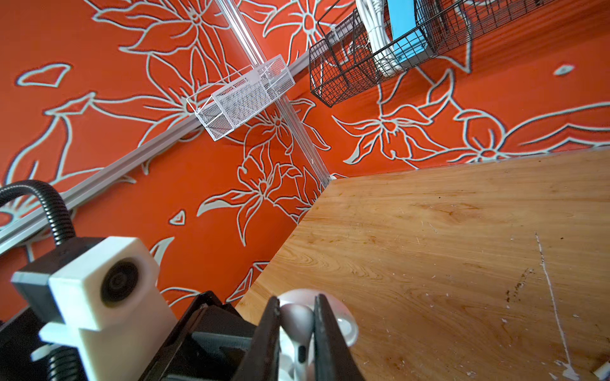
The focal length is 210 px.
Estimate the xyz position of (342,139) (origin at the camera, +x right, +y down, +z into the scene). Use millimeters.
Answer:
(153, -144, 731)

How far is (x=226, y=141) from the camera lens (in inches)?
25.77

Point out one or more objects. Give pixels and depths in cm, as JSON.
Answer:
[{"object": "white earbud", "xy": [297, 326], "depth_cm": 9.0}]

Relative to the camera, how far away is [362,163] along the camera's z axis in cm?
73.9

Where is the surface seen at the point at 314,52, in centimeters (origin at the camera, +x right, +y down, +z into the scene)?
(4.5, -33.0, 57.4)

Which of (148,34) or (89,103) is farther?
(148,34)

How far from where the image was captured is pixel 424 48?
32.7 centimetres

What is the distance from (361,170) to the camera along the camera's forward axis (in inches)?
29.89

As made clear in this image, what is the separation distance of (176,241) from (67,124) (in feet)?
1.062

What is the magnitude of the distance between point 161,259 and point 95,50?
476 millimetres

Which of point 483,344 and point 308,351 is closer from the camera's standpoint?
point 308,351

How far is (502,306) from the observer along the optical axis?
0.276m

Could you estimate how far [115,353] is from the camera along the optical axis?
113 millimetres

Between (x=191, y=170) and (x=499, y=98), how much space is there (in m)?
0.726

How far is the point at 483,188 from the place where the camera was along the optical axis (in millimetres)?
429

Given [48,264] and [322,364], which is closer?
[322,364]

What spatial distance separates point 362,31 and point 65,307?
0.597 meters

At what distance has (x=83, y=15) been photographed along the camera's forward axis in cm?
47.0
